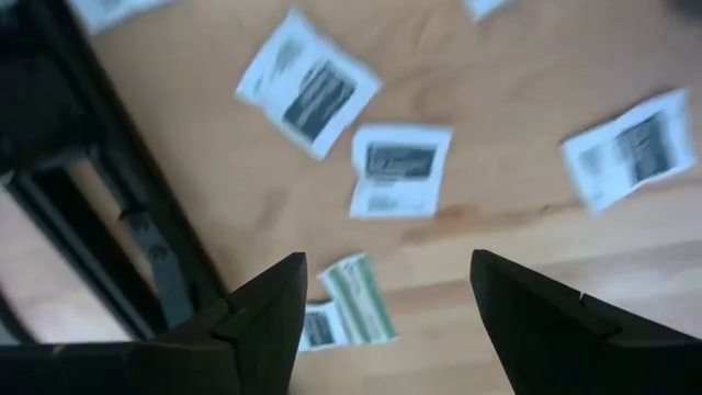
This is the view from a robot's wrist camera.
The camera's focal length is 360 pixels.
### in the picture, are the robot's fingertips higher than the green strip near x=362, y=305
Yes

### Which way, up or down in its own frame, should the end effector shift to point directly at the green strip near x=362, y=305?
Down

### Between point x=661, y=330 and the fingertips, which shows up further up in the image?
The fingertips

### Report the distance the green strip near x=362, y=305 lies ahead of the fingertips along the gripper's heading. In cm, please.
11.3 cm

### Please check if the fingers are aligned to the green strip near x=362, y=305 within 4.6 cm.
No

